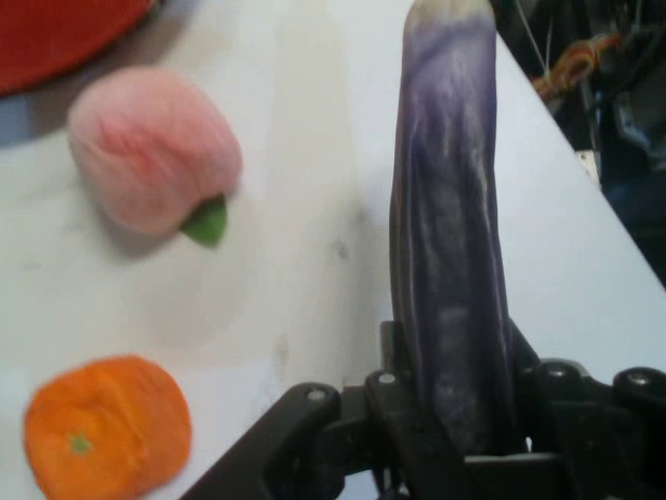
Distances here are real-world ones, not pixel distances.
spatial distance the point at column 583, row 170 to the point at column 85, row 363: 25.5 centimetres
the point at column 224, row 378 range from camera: 29.0 centimetres
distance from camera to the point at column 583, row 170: 31.3 centimetres
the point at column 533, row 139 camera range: 31.6 centimetres
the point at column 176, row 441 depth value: 26.3 centimetres
